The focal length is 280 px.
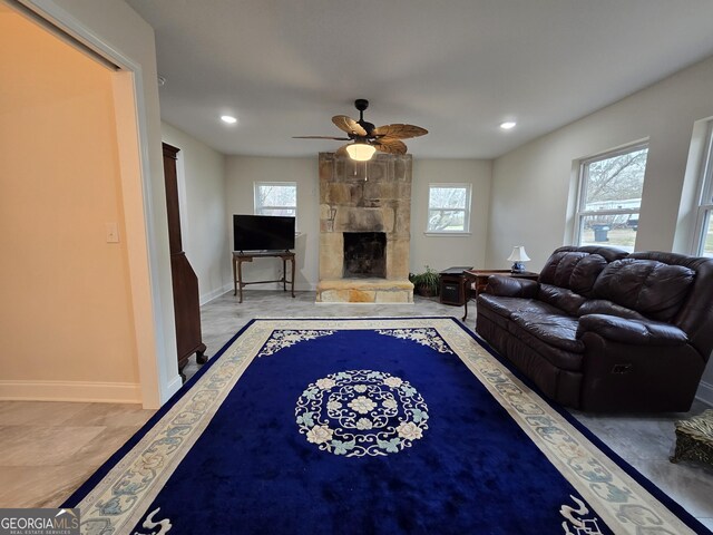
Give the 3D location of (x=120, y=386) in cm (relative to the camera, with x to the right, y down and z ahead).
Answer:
(-167, 84, 202)

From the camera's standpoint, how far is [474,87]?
263 cm

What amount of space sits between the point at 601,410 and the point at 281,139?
181 inches

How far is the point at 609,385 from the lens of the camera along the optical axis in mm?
1829

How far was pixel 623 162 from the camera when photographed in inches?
119

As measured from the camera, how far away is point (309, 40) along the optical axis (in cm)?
199

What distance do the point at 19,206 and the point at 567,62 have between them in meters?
4.03

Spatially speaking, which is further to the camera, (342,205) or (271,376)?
(342,205)

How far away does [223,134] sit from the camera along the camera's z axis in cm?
404

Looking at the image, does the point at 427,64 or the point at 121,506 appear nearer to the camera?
the point at 121,506

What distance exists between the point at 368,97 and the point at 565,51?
161cm

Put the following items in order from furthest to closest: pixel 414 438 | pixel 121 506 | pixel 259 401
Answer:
pixel 259 401 → pixel 414 438 → pixel 121 506

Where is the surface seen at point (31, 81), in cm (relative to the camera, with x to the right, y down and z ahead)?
(-201, -115, 176)

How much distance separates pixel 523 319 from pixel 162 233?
2.85 meters

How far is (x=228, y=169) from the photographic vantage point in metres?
5.34

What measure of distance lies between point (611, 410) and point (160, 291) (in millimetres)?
3119

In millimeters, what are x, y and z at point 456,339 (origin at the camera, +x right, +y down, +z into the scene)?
(1108, 799, 3162)

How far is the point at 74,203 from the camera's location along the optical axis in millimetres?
1849

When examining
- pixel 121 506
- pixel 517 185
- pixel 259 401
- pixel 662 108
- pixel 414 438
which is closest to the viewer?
pixel 121 506

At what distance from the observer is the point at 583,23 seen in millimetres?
1794

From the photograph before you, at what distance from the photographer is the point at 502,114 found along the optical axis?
10.6 ft

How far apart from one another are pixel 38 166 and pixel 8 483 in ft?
5.84

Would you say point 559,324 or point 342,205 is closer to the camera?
point 559,324
